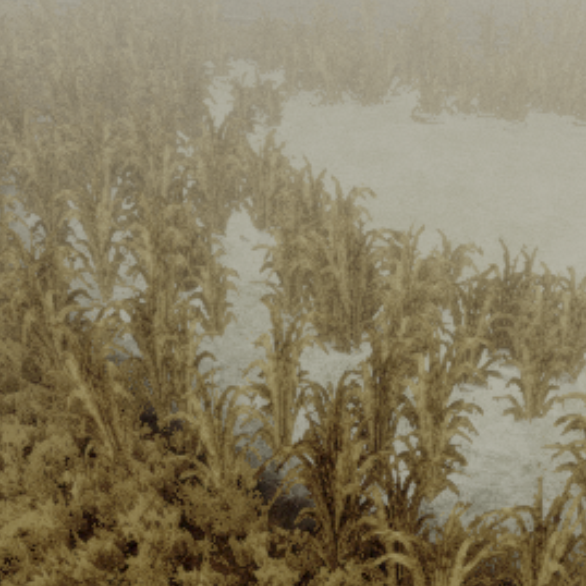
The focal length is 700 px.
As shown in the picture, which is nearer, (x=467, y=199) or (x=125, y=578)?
(x=125, y=578)

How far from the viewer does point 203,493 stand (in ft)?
20.9

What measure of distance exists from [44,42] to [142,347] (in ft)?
42.8

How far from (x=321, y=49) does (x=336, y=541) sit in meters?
16.2

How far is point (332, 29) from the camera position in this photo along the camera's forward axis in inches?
795

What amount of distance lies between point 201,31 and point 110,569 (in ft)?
60.4

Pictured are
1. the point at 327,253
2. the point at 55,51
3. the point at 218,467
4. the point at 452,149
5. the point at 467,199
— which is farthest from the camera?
the point at 55,51

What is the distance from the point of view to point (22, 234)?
12.8 metres

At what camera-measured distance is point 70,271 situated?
825 cm

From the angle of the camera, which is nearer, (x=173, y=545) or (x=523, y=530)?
(x=523, y=530)

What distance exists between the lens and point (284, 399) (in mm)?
6974

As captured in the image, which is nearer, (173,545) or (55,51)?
(173,545)

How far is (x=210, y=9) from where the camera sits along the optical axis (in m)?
23.3

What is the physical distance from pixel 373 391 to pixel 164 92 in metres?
12.1

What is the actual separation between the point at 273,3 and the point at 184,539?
25.5m

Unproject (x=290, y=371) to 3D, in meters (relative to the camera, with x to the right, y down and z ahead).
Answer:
(0.01, 0.77, 6.68)

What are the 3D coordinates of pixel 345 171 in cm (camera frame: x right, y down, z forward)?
(128, -261, 1606)

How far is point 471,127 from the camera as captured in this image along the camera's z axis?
18361mm

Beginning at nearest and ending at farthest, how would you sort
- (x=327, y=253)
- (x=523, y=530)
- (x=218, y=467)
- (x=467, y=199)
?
(x=523, y=530) < (x=218, y=467) < (x=327, y=253) < (x=467, y=199)

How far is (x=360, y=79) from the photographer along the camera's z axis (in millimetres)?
18056

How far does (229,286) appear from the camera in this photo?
29.8 feet

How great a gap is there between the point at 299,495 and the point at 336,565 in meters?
1.24

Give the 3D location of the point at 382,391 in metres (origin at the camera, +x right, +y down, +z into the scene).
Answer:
(0.86, 0.94, 6.47)
